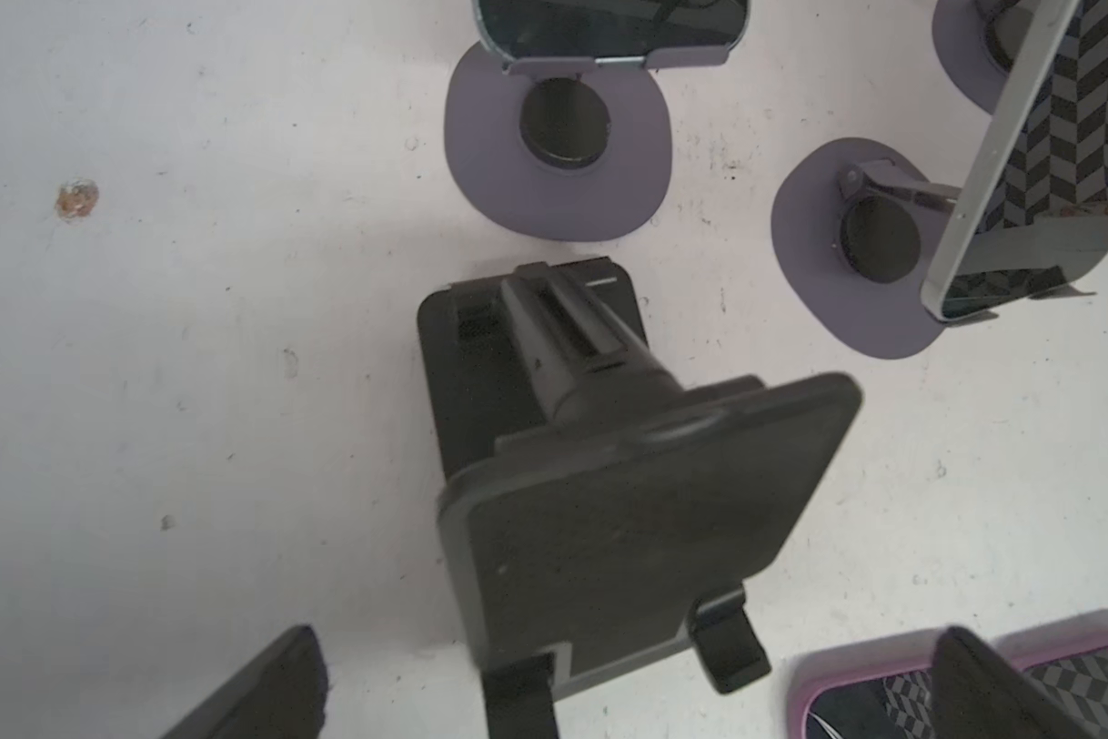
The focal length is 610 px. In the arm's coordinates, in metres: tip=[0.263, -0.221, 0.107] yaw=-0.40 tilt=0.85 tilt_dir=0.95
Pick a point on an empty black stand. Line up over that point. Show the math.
Empty black stand: at (626, 527)
Where the gripper would land: (567, 635)
Error right in the picture ≈ 0.005 m
Error up in the picture ≈ 0.018 m
Picture right, in the arm's axes = (cos(yaw), sin(yaw)) = (cos(-0.40), sin(-0.40)) = (0.921, -0.389)
Picture up, in the arm's axes = (-sin(yaw), cos(yaw)) = (0.389, 0.921)
Move = error right × picture right + error up × picture up = 0.005 × (0.921, -0.389) + 0.018 × (0.389, 0.921) = (0.012, 0.015) m
Target = tip + move = (0.263, -0.221) + (0.012, 0.015) = (0.275, -0.206) m
Length of the move = √(0.012² + 0.015²) = 0.019 m
Lined up already (within 0.02 m)? 0.019 < 0.02, so yes
